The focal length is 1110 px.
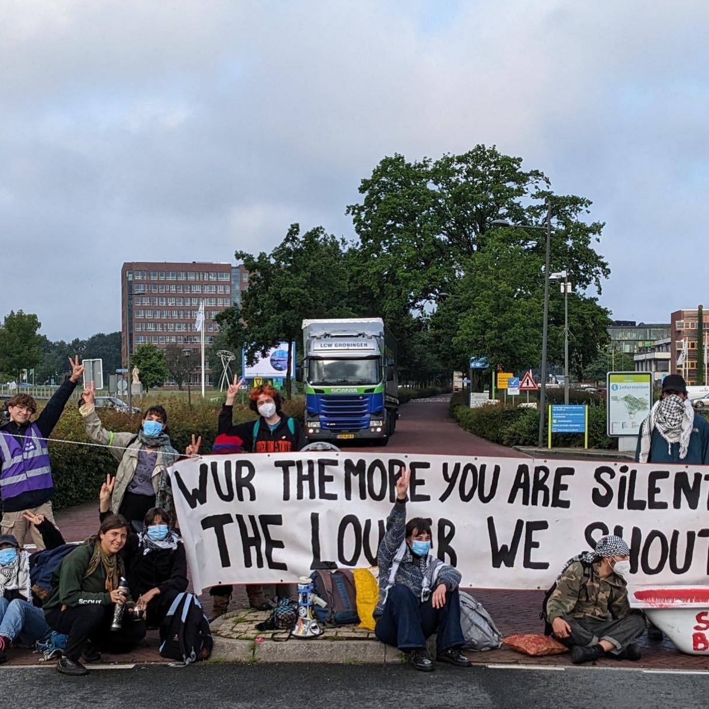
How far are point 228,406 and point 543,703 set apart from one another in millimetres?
4233

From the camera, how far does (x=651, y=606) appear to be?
8366mm

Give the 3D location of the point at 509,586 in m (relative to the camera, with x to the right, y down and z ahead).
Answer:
(1.31, 1.96, 9.27)

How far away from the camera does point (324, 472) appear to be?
933cm

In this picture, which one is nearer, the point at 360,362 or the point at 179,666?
the point at 179,666

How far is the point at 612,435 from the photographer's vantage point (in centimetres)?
3157

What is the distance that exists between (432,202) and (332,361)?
30830 millimetres

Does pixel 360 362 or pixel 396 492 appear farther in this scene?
pixel 360 362

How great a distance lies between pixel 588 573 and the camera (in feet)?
28.0

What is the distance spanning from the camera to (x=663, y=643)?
892cm

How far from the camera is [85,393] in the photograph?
1002 centimetres

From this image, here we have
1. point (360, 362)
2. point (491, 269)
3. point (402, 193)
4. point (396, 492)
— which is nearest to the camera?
point (396, 492)

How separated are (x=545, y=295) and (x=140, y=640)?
34633 mm

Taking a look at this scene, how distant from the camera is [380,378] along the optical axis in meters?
36.2

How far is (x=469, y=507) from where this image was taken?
9.31m

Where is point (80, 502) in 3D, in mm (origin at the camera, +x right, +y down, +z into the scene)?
(-4797, 2591, 19449)

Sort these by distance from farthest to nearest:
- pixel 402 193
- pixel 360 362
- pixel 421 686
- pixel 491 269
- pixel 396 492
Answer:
pixel 402 193
pixel 491 269
pixel 360 362
pixel 396 492
pixel 421 686

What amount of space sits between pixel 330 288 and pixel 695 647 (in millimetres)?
42354

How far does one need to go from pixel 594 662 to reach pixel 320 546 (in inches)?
95.7

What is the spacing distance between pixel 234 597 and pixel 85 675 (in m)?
3.25

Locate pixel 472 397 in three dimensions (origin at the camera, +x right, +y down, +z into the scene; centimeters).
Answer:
(625, 229, 5910)

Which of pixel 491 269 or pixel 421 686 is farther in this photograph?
pixel 491 269

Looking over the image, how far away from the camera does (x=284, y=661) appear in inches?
325
